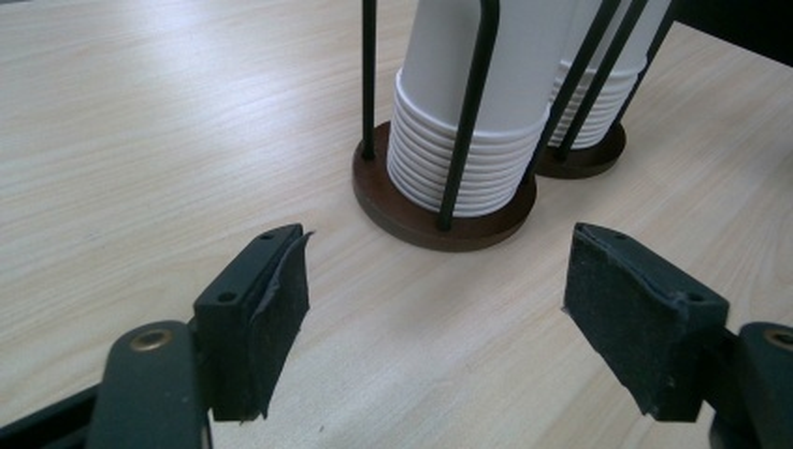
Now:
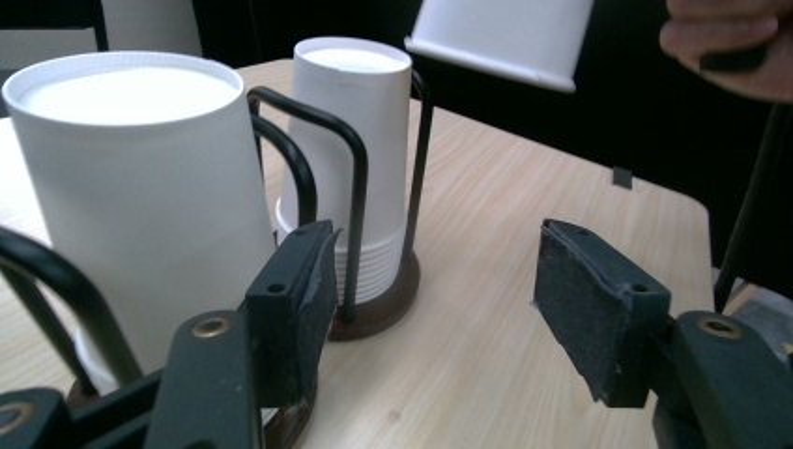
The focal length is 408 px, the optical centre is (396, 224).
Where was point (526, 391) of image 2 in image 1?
[723, 255]
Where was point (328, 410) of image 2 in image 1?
[540, 220]
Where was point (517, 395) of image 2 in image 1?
[714, 255]
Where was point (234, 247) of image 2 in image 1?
[561, 17]
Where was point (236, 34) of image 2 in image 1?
out of view
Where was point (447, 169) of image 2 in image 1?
hidden
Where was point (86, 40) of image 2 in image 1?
out of view
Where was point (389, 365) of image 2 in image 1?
[592, 204]
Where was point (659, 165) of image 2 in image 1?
out of view
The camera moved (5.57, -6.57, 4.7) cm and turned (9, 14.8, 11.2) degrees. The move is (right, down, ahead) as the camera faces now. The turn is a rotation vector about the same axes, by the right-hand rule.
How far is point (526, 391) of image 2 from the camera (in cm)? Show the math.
Same point in image 1: (723, 255)
Lens distortion: small
With the camera's turn undone = (723, 255) rotated by (-9, -14.8, -11.2) degrees = (585, 264)
Parallax in y = 264 - 391 = -127 px
Pixels from centre = 264 - 224 = 40 px
Depth = (focal length * move down - pixels from centre * move ahead) / parallax = (408 * (-6.57) - 40 * 4.7) / (-127) = (-2680.56 - 188) / (-127) = -2868.56 / (-127) = 22.6 cm
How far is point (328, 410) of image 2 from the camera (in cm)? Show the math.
Same point in image 1: (540, 220)
Lens distortion: small
With the camera's turn undone = (540, 220) rotated by (-9, -14.8, -11.2) degrees = (433, 266)
Parallax in y = 266 - 410 = -144 px
Pixels from centre = 266 - 224 = 42 px
Depth = (focal length * move down - pixels from centre * move ahead) / parallax = (408 * (-6.57) - 42 * 4.7) / (-144) = (-2680.56 - 197.4) / (-144) = -2877.96 / (-144) = 20.0 cm
